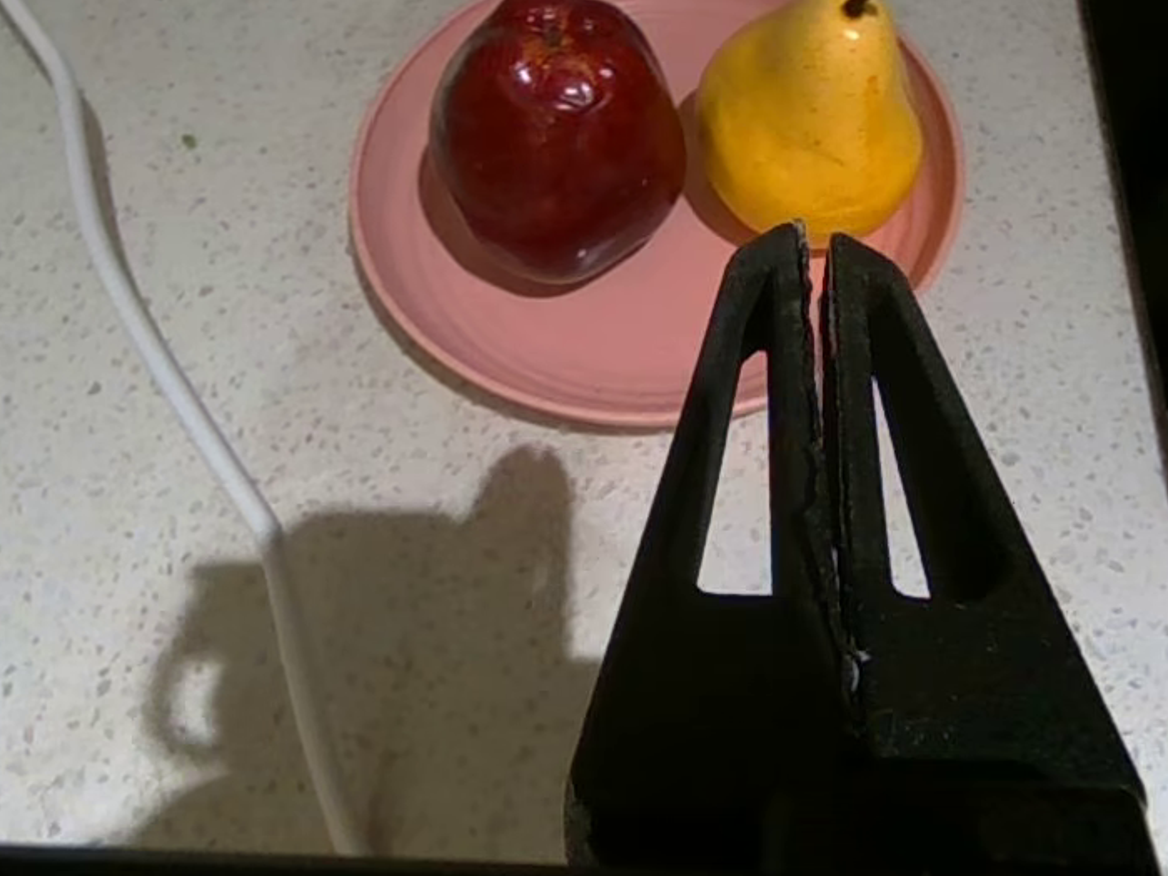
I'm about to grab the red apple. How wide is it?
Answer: 0.074 meters
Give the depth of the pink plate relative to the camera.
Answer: 0.313 meters
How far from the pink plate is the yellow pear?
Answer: 0.086 meters
